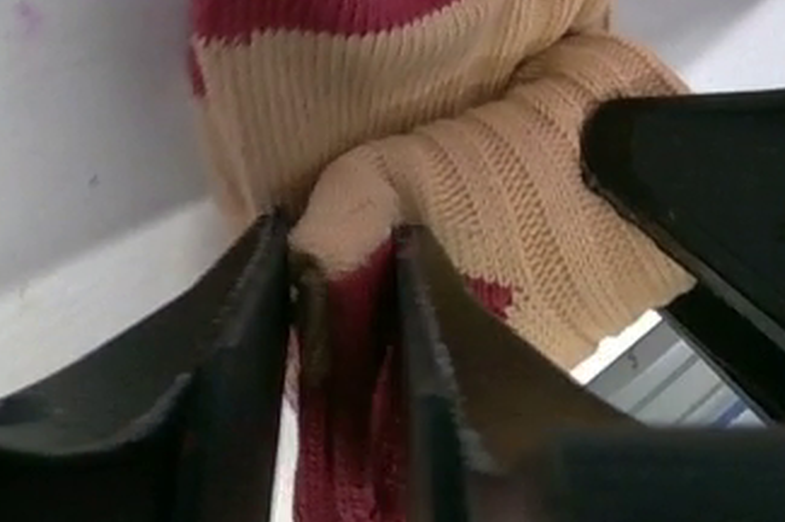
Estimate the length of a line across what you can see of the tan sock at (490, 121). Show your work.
Real size ≈ 8.0 cm
Edges: (223, 182), (678, 80)
Apparent size = sqrt((678 - 223)^2 + (182 - 80)^2) = 466 px
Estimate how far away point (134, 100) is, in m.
0.143
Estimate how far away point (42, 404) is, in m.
0.078
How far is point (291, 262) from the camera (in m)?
0.138
